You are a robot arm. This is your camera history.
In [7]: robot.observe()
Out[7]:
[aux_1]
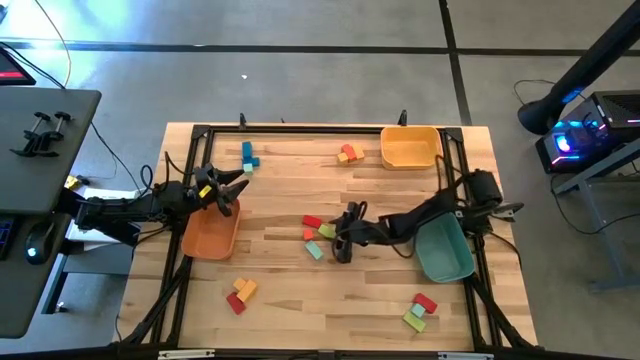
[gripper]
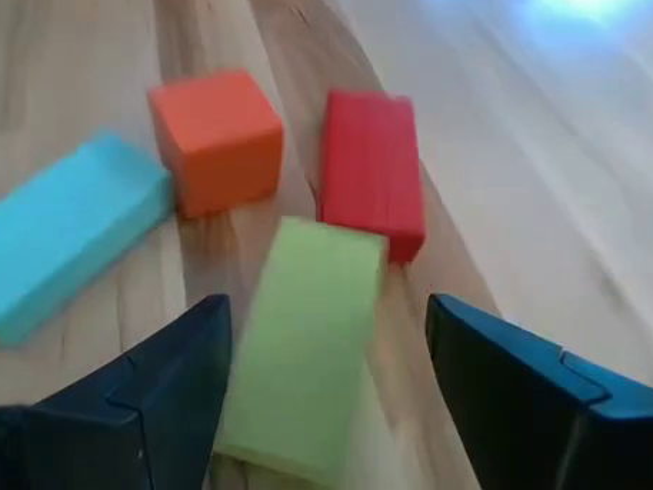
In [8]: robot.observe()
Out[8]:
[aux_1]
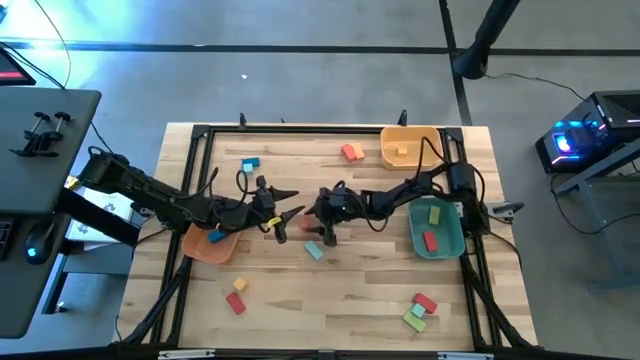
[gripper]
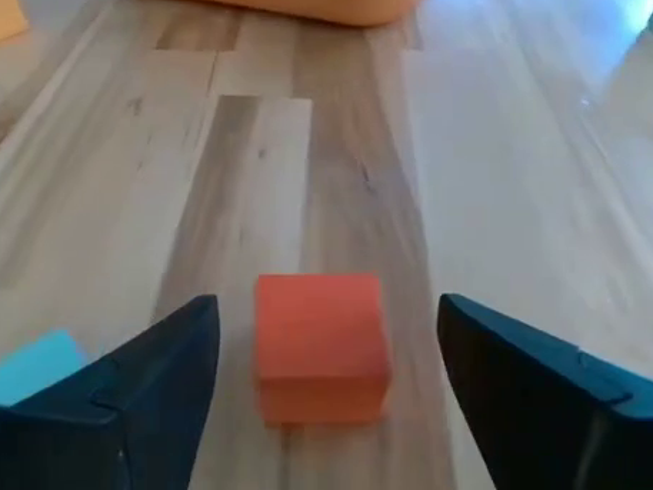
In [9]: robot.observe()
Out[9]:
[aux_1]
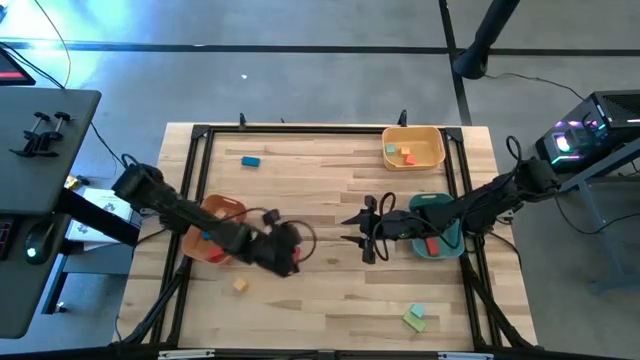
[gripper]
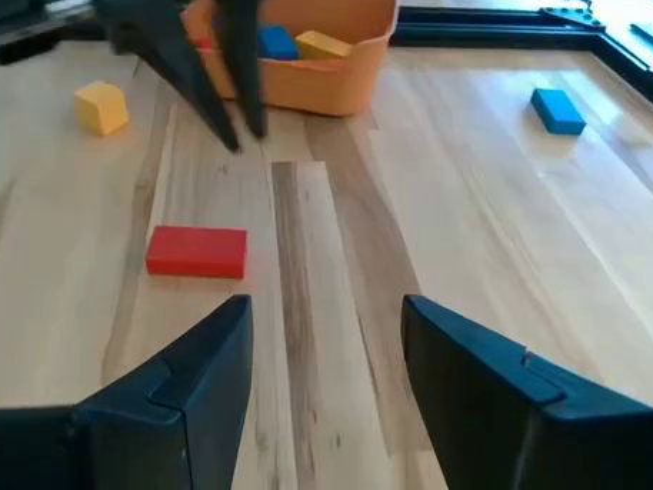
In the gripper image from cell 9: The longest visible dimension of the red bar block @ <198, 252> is 62 mm.
